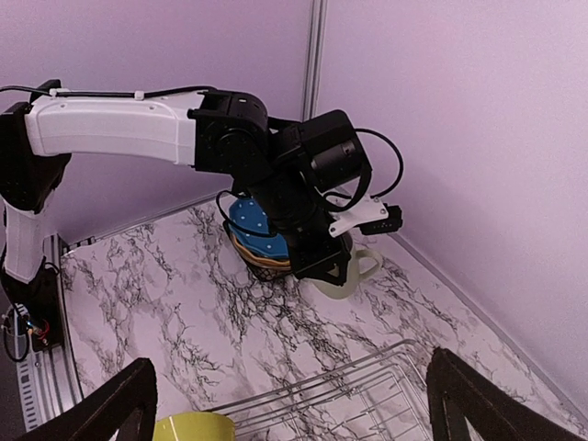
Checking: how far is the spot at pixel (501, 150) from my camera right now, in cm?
About 45.1 cm from the camera.
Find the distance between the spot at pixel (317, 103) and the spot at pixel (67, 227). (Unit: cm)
73.7 cm
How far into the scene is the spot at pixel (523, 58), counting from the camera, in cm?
Depth: 35.7 cm.
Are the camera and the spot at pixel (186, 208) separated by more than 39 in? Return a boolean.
False
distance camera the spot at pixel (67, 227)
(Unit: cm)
Estimated at 65.4 cm.
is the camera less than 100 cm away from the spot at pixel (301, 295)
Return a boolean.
True
